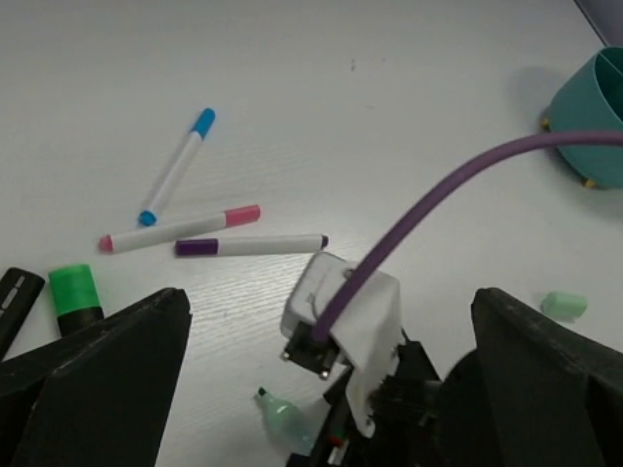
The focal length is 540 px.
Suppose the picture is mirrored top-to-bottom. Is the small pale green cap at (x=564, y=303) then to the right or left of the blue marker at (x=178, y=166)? Right
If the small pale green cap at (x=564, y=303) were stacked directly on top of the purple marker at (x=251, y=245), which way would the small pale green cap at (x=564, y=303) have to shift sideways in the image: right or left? Left
